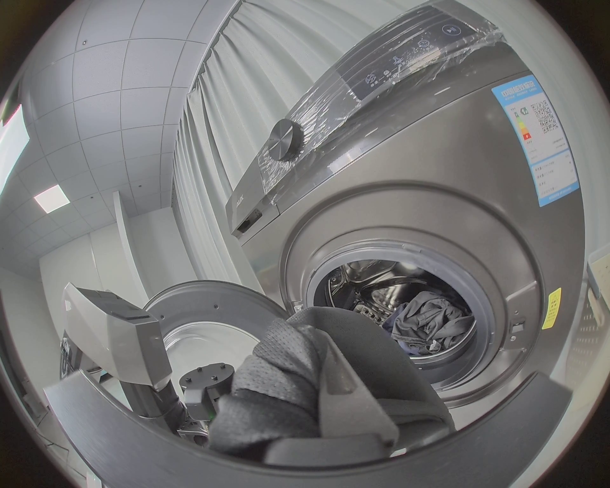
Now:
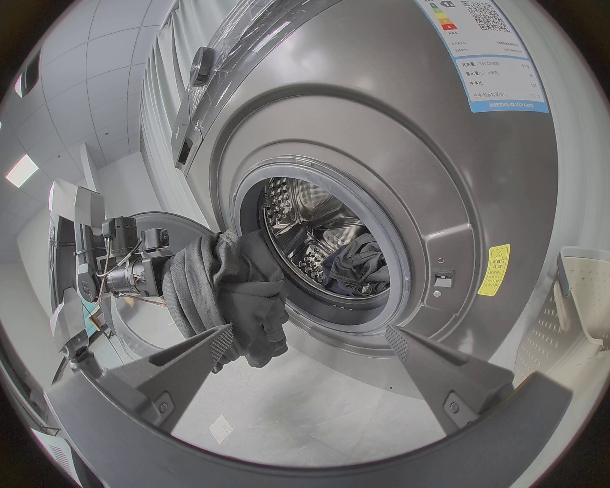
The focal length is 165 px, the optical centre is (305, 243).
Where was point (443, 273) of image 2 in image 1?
[518, 321]
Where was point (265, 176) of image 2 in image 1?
[361, 257]
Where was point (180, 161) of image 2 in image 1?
[239, 229]
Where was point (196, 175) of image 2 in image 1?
[262, 246]
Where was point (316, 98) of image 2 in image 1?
[428, 195]
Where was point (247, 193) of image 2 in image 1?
[332, 270]
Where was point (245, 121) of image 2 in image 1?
[341, 204]
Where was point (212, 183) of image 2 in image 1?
[282, 256]
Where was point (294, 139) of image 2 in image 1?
[399, 226]
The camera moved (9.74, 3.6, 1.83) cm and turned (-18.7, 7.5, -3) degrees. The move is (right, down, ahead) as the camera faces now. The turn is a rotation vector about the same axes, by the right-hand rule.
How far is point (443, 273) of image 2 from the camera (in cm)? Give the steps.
In image 1: (518, 321)
Lens distortion: too large to triangulate
Depth ≈ 12.7 cm
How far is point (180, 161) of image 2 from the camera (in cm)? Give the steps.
In image 1: (239, 229)
Lens distortion: too large to triangulate
Depth ≈ 31.2 cm
